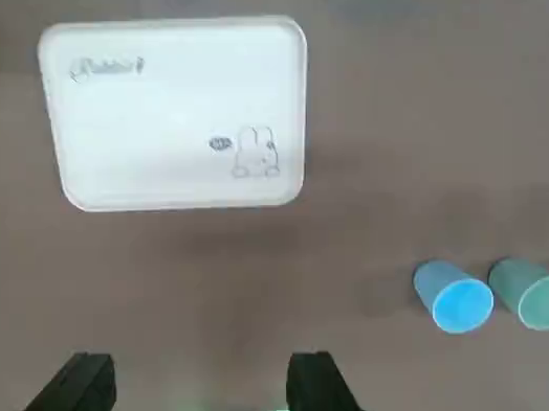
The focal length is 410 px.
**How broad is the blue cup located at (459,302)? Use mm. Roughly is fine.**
Around 69 millimeters.

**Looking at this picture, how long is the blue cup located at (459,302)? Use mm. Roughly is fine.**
Around 101 millimeters.

